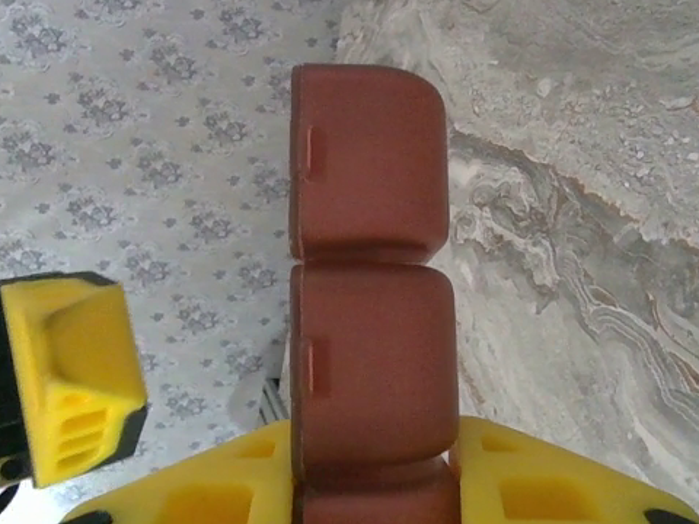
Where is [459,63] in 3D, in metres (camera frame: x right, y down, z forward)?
(0.073, -0.132, 0.369)

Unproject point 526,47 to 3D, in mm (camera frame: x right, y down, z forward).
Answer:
(98, -119, 304)

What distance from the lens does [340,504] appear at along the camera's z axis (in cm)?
6.9

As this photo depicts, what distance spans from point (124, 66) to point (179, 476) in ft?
2.015

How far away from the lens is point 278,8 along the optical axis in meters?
0.632

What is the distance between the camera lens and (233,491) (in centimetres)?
7.2

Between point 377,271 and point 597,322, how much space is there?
202 mm

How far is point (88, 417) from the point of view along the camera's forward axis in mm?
142

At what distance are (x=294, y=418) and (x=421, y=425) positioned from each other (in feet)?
0.051

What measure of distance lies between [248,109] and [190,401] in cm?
36.8

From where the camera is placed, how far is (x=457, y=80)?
1.211ft

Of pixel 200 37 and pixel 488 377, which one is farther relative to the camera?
pixel 200 37

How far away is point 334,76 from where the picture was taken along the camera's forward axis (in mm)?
76

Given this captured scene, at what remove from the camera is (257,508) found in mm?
66

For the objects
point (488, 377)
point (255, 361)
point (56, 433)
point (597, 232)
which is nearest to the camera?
point (56, 433)

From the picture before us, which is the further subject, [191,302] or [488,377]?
[191,302]

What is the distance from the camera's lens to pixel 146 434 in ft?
2.371

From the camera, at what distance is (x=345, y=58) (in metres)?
0.572

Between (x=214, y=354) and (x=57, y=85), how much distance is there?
13.96 inches

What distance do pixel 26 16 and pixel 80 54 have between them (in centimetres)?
5.7

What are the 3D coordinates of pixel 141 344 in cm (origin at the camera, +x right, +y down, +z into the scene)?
(-24.6, 9.7, 68.9)

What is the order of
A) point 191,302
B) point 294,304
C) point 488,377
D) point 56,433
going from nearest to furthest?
point 294,304 < point 56,433 < point 488,377 < point 191,302

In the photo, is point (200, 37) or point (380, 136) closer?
point (380, 136)
